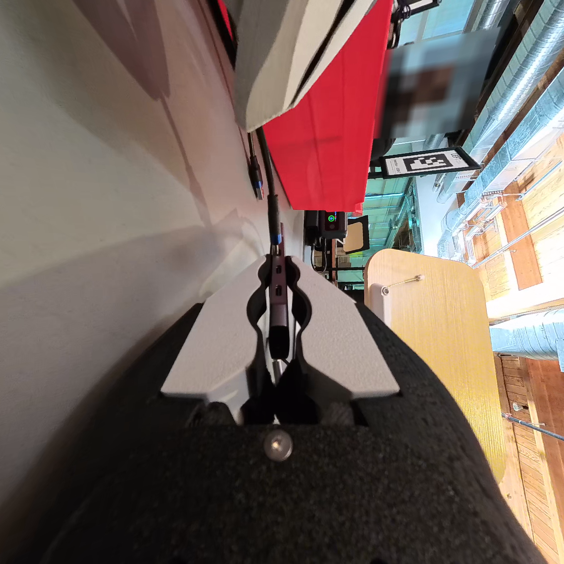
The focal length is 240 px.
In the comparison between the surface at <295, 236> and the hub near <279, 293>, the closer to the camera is the hub near <279, 293>.
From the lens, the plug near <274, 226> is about 12.9 centimeters away.
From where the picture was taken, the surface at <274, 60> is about 7.0 centimeters away.
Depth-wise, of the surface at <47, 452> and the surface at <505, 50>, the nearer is the surface at <47, 452>.
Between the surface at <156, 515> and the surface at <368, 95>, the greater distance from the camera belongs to the surface at <368, 95>.
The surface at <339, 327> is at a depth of 8.3 centimeters.
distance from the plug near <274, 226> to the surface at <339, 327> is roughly 7.0 centimeters
